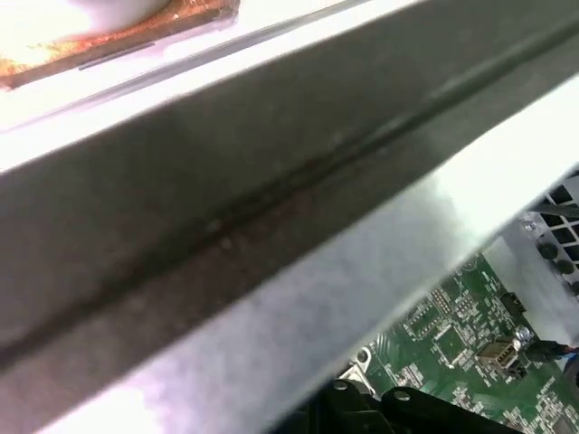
distance camera to point (140, 105): 0.199 metres
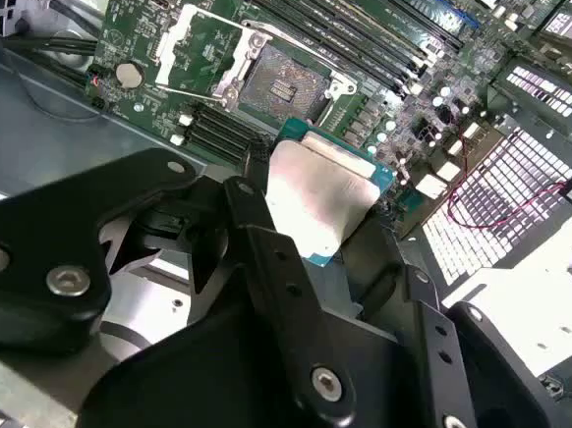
distance camera to the cpu cover at (166, 46): 0.258 metres
